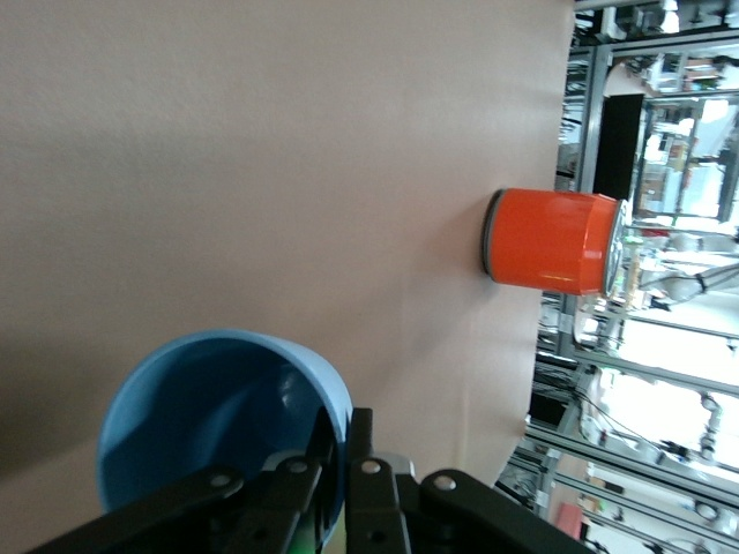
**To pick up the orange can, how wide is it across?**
I'd put it at 21.9 cm.

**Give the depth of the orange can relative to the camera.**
72.7 cm.

